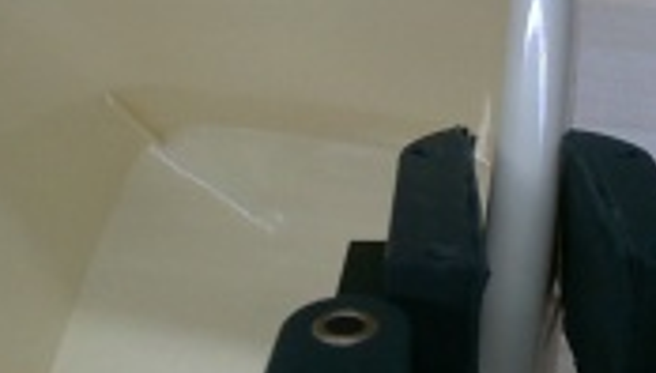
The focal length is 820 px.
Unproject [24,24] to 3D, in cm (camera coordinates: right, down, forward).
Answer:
(-7.5, -4.1, 21.6)

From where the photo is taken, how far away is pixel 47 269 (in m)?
0.26

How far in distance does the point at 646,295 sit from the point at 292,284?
191mm

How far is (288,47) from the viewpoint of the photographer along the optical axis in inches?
8.54

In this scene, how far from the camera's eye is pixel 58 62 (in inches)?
9.12

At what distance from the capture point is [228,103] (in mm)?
257

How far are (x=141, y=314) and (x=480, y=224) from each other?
7.96 inches

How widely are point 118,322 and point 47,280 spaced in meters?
0.03

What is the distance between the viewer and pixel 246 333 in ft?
0.84

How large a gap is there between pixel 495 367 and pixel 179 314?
18.7 cm

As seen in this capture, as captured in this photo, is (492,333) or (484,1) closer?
(492,333)

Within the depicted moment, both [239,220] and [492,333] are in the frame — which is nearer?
[492,333]

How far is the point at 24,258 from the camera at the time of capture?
0.25m

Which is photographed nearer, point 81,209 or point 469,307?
point 469,307

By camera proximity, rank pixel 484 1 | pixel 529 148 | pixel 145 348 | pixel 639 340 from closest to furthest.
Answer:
pixel 639 340
pixel 529 148
pixel 484 1
pixel 145 348

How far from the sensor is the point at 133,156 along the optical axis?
27.8cm

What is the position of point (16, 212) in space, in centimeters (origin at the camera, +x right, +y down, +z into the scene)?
(-8.4, 0.7, 24.1)

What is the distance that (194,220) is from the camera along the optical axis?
27.2cm

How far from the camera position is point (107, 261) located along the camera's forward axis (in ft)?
0.90

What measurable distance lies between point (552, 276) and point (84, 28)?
168mm

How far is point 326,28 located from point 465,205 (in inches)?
5.04

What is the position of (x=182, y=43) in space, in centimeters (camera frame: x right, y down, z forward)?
(-3.8, -3.9, 22.8)

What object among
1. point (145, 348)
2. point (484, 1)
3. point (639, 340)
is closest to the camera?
point (639, 340)
